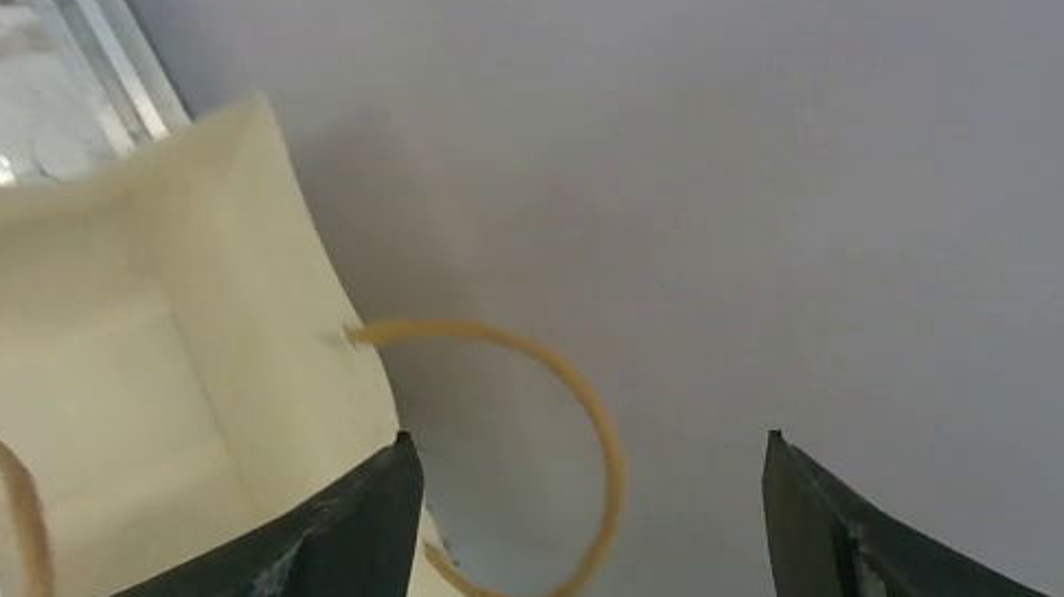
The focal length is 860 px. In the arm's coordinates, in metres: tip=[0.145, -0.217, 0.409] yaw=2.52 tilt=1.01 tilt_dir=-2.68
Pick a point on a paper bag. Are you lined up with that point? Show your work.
Paper bag: pixel (139, 361)
Spot straight below the gripper: (177, 367)
Error right in the image ≈ -0.018 m
Error up in the image ≈ 0.004 m
Image right, in the arm's axes = (cos(yaw), sin(yaw)) = (cos(2.52), sin(2.52)) = (-0.813, 0.582)
Image up, in the arm's axes = (-sin(yaw), cos(yaw)) = (-0.582, -0.813)
Move = error right × image right + error up × image up = -0.018 × (-0.813, 0.582) + 0.004 × (-0.582, -0.813) = (0.012, -0.014) m
New position = tip + move = (0.145, -0.217) + (0.012, -0.014) = (0.157, -0.231) m
Distance to move = √(0.012² + (-0.014)²) = 0.018 m
Lined up (within 0.02 m)? 0.018 < 0.02, so yes
